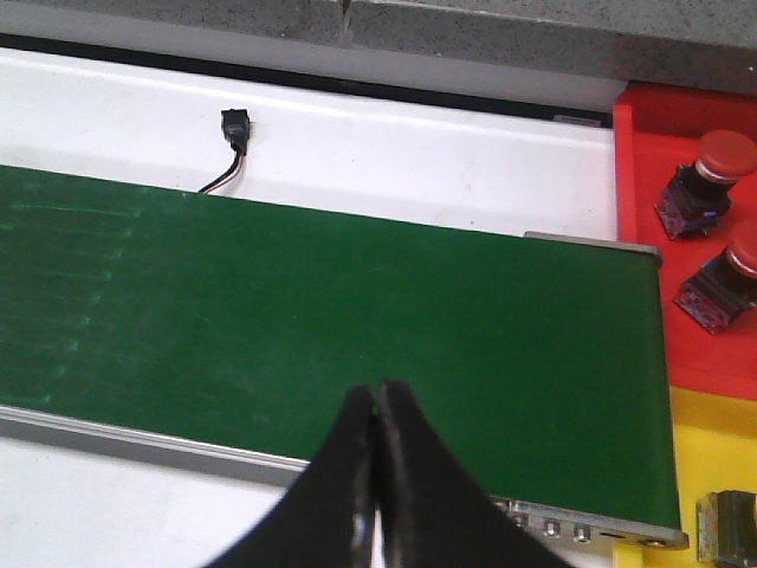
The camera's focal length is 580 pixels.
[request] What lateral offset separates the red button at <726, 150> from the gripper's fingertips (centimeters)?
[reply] Right 21.1 cm.
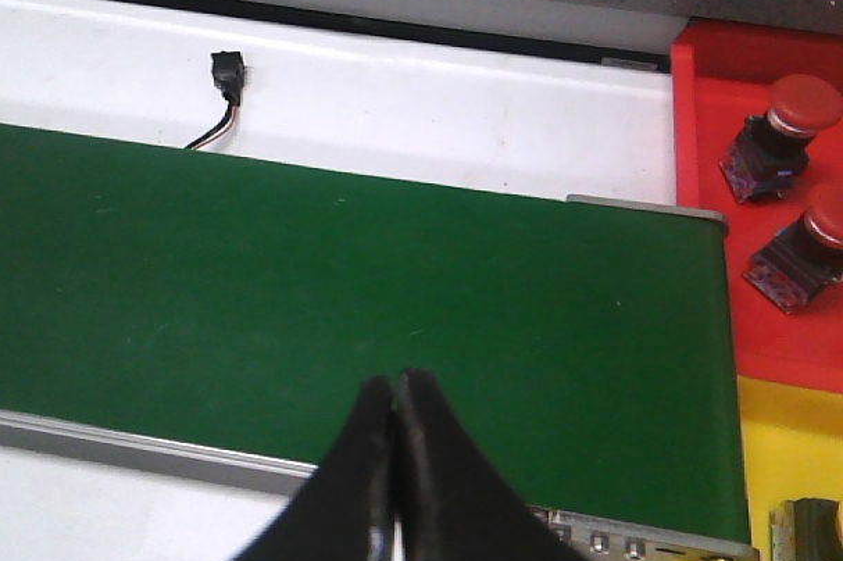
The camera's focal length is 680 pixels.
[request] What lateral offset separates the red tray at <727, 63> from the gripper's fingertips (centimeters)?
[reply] Right 21.5 cm.
